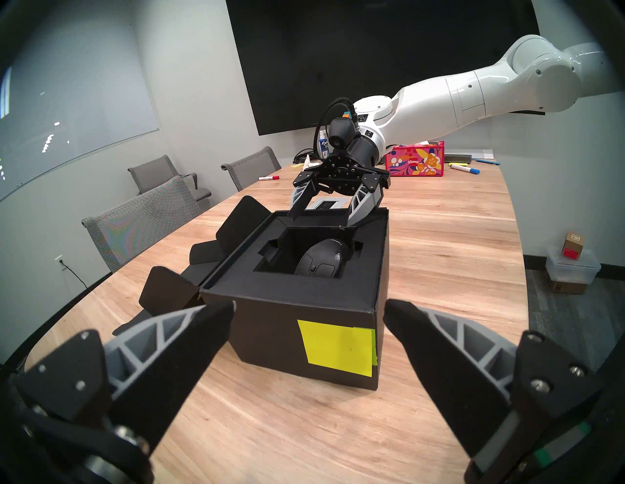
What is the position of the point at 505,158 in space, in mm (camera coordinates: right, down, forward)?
(1026, -427, 1097)

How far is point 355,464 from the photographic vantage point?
0.217m

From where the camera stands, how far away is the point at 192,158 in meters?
2.291

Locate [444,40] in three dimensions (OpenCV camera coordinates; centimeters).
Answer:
(60.7, -90.2, 88.5)

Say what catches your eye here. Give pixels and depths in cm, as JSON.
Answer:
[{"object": "yellow-green sticky note", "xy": [340, 347], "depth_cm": 24.4}, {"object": "black mouse", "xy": [321, 259], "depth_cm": 33.7}]

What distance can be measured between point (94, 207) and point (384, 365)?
264.1cm

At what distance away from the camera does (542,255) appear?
1.227 meters

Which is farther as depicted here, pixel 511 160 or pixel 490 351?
pixel 511 160

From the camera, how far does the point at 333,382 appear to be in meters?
0.300

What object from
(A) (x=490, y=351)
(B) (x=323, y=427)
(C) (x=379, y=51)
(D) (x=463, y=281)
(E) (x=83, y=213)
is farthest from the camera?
(E) (x=83, y=213)

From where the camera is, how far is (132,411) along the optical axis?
0.161ft

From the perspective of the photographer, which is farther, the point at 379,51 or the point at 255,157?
the point at 255,157

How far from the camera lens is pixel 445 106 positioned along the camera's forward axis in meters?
0.347

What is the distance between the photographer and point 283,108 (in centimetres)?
143.4

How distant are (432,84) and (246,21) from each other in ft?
4.909

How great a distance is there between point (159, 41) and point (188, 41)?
1.417ft

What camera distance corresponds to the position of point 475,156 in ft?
3.382

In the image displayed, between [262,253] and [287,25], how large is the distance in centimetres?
144.5
